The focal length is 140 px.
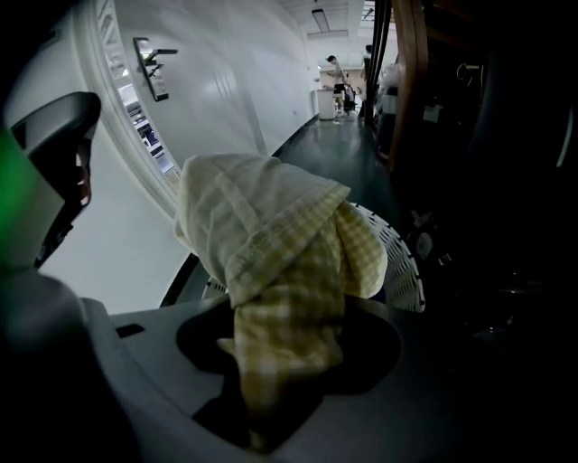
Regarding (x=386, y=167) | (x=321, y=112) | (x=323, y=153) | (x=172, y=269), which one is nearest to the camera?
(x=172, y=269)

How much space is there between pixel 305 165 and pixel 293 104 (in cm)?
141.5

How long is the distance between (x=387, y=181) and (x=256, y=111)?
1300 mm

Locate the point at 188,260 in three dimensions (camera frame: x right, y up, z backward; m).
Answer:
(-0.611, -0.203, -0.709)

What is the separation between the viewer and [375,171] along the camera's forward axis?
102.3cm

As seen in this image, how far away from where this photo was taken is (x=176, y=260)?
2.125 feet

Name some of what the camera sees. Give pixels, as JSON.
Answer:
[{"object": "cloth", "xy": [271, 236]}]

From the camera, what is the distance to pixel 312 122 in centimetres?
266.6

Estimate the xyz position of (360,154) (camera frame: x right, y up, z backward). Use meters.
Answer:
(0.794, 0.804, -1.276)

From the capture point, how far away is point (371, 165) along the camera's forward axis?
1.099 metres

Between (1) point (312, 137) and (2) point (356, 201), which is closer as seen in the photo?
(2) point (356, 201)

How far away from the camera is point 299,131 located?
2.135 meters

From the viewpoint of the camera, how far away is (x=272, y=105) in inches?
48.17

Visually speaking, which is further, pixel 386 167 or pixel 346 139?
pixel 346 139

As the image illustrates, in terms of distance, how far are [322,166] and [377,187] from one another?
0.535 m

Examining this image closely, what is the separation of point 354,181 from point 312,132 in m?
1.663

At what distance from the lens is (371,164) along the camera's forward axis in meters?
1.110

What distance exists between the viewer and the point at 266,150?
51.03 inches
